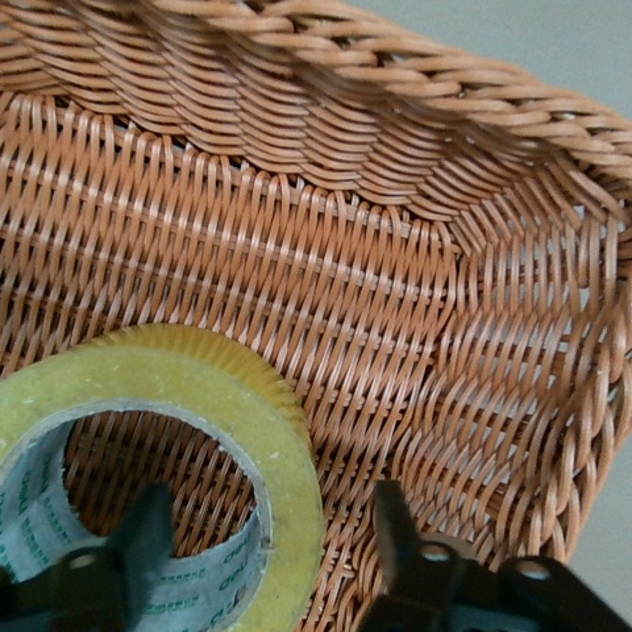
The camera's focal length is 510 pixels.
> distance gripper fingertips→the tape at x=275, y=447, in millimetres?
I'd put it at 42 millimetres.
